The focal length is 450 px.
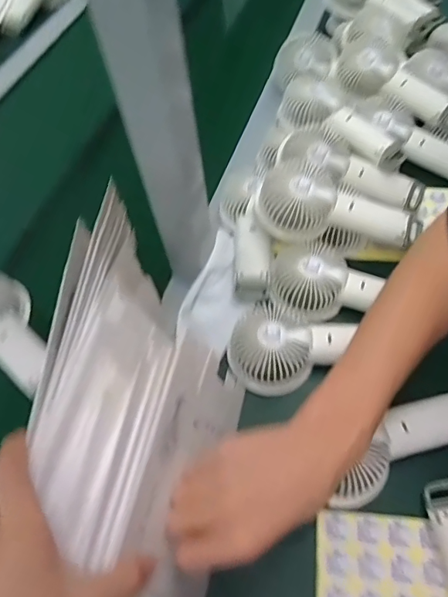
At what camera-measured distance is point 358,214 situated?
47.6 centimetres

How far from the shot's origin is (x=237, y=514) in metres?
0.316

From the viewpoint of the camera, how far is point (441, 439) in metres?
0.398

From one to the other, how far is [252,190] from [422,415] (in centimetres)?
30.4

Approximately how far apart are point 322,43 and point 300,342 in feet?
1.559

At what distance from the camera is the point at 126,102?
0.329 metres

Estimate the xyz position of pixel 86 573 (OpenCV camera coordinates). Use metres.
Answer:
(-0.071, 0.145, 0.260)

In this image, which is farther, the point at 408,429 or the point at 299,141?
the point at 299,141

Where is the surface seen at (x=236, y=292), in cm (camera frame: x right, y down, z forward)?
(1.9, -1.1, 49.7)

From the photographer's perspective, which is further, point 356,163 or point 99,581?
point 356,163

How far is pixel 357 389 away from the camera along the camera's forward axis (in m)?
0.352

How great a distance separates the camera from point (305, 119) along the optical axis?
1.796ft

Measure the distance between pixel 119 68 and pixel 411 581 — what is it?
1.483 feet

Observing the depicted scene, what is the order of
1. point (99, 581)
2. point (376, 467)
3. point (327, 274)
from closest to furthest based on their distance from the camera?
point (99, 581) → point (376, 467) → point (327, 274)

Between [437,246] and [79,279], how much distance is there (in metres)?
0.301

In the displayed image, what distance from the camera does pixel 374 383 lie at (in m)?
0.351

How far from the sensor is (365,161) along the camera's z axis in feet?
1.765

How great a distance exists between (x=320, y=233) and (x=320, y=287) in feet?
0.209

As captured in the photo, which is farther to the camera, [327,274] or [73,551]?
[327,274]

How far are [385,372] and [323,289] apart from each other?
0.141 meters

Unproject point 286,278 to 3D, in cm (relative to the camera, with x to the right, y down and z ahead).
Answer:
(7.1, -2.6, 47.6)

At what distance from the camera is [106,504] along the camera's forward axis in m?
0.289

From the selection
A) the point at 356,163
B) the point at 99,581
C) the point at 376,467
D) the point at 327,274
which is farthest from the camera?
the point at 356,163
